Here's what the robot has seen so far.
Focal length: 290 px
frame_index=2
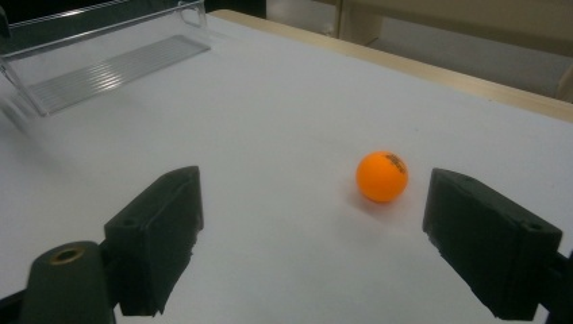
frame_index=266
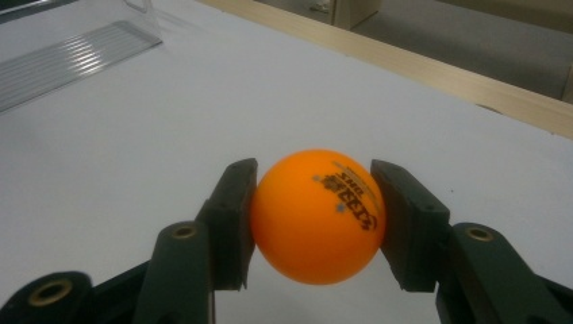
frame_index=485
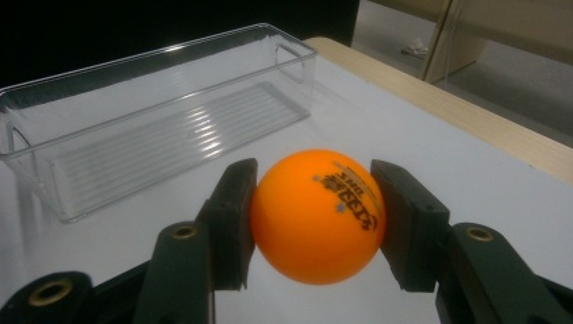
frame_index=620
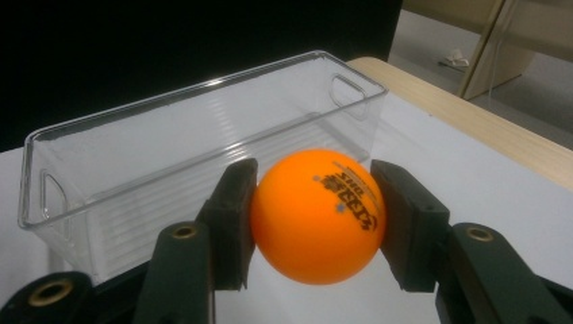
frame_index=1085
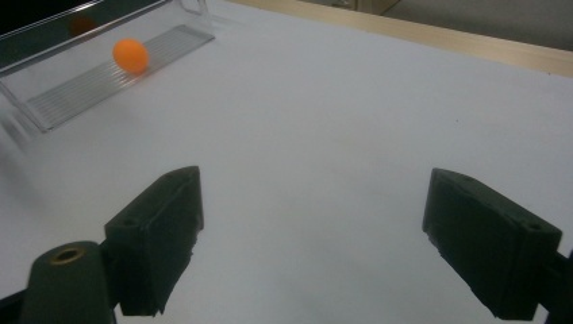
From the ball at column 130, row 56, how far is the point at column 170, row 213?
354 mm

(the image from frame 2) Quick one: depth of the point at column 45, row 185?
261 mm

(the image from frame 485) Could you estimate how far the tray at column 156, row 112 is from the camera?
220 mm

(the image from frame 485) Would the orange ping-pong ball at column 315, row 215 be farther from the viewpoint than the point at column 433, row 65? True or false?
false

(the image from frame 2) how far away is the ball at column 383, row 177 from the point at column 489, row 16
1437 mm

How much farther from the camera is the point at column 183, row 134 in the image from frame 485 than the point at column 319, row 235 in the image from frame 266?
181 mm

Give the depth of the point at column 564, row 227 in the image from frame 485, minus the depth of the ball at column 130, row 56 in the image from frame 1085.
-131 mm

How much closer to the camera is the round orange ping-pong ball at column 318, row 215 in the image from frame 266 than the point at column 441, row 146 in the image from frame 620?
227 mm

